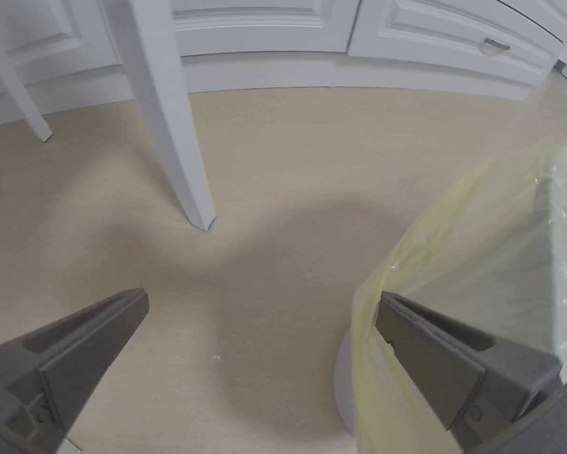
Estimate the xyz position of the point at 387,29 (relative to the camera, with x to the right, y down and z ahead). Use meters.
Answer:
(0.198, -0.337, 0.329)

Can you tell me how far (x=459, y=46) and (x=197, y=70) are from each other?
21.87 inches

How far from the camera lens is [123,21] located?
76 mm

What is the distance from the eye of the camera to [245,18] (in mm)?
277

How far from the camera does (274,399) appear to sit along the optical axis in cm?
23.4

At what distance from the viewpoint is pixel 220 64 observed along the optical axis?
1.136ft

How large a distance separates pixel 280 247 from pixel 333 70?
35.4 cm

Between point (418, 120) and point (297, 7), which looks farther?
point (418, 120)

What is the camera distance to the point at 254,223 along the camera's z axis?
0.310 meters

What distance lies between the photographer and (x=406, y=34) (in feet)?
1.120

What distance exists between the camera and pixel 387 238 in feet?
1.072

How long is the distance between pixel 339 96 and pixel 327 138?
12.8 cm

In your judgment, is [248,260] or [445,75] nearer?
[248,260]

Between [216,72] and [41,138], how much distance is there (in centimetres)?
35.6

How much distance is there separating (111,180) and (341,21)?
44.6 centimetres

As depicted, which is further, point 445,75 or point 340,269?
point 445,75

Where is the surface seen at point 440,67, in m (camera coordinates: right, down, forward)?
(0.372, -0.340, 0.429)

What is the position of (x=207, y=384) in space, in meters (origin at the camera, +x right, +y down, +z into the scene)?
(-0.073, 0.166, 0.230)

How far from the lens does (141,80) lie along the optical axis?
10.9 cm

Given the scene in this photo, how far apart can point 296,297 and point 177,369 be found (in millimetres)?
150

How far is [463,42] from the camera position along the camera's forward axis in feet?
1.198
